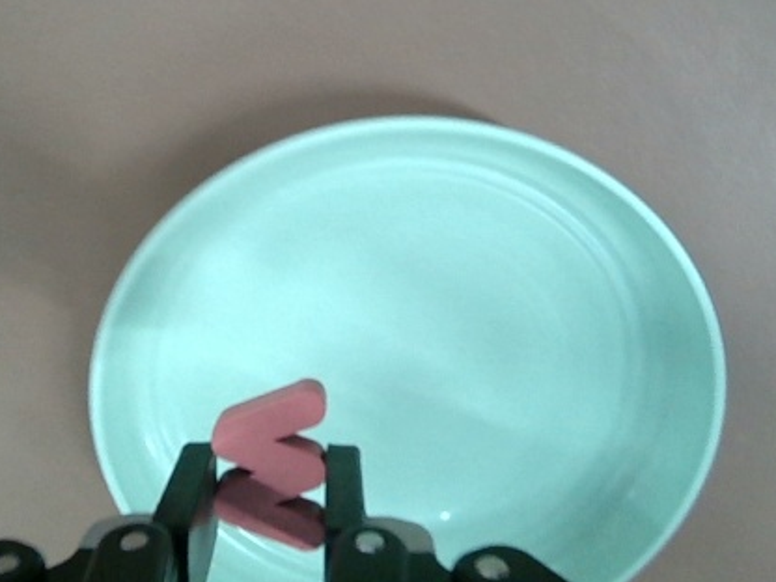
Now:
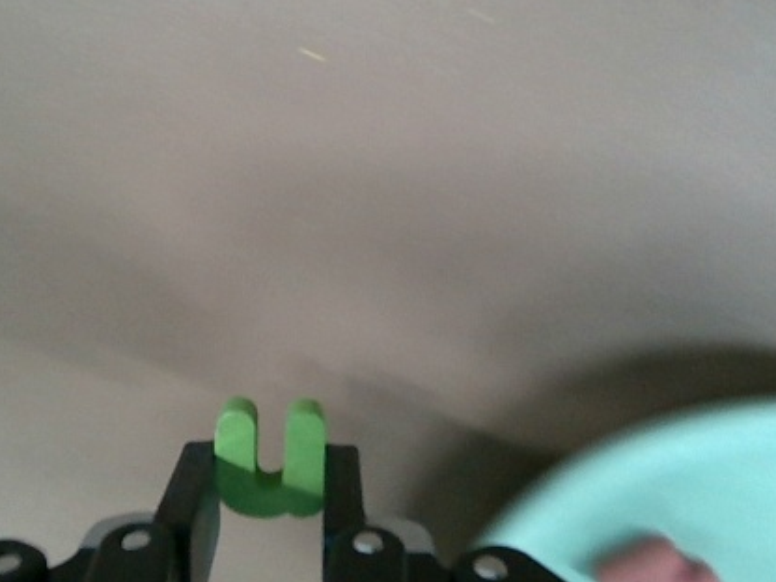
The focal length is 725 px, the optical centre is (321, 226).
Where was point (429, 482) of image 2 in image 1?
[121, 206]
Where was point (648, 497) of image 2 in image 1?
[311, 227]
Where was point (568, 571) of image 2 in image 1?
[239, 296]
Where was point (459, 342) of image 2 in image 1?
[150, 65]
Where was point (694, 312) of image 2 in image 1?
[361, 54]
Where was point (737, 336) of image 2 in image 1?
[398, 82]
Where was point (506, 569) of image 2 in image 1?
on the gripper
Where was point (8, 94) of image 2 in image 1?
out of view
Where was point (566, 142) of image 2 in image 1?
out of view
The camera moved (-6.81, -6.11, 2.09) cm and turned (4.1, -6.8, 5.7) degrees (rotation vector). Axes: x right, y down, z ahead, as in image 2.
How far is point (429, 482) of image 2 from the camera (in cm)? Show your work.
In image 1: (121, 206)
Lens distortion: small
Without the rotation = (121, 206) rotated by (-4.1, 6.8, -5.7) degrees = (212, 273)
Shift in x = 212 - 429 = -217 px
Pixels from centre = 212 - 321 = -109 px
Depth = (focal length * move right - pixels from centre * move ahead) / shift = (725 * (-6.81) - (-109) * 2.09) / (-217) = (-4937.25 - (-227.81)) / (-217) = -4709.44 / (-217) = 21.7 cm
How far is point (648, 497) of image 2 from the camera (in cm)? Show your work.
In image 1: (311, 227)
Lens distortion: small
Without the rotation = (311, 227) rotated by (-4.1, 6.8, -5.7) degrees = (400, 276)
Shift in x = 400 - 648 = -248 px
Pixels from centre = 400 - 321 = 79 px
Depth = (focal length * move right - pixels from centre * move ahead) / shift = (725 * (-6.81) - 79 * 2.09) / (-248) = (-4937.25 - 165.11) / (-248) = -5102.36 / (-248) = 20.6 cm
